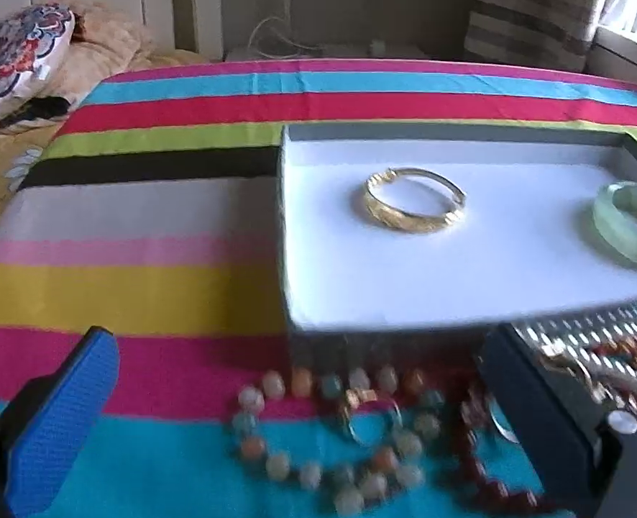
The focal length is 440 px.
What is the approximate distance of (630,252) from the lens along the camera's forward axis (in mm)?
222

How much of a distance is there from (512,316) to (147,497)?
0.15 meters

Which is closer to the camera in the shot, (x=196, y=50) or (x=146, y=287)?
(x=146, y=287)

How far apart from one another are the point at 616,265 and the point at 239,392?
222 millimetres

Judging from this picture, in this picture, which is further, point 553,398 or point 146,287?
point 146,287

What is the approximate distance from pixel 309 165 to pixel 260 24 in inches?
35.10

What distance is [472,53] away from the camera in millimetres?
889

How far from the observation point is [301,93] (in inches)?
16.02

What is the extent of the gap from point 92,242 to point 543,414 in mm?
239

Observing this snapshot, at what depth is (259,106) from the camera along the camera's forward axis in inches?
15.03

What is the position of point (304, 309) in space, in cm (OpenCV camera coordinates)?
(-0.6, 2.3, 20.1)

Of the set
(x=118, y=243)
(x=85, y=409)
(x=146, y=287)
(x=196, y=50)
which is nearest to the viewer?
(x=85, y=409)

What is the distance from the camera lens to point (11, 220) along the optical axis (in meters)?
0.25

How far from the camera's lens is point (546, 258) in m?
0.23

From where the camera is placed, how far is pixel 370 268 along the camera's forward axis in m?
0.22

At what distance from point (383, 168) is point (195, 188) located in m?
0.13

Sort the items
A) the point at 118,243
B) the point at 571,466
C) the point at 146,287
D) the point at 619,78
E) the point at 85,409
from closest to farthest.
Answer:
the point at 571,466
the point at 85,409
the point at 146,287
the point at 118,243
the point at 619,78

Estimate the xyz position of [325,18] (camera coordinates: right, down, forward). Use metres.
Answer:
(0.022, -0.617, 1.026)

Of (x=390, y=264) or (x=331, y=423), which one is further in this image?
(x=390, y=264)

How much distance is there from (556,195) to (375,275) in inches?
6.27

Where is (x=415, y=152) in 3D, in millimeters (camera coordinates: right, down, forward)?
(68, -73, 297)

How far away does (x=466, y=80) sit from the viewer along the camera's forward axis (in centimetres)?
46.0

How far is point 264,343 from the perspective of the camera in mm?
190
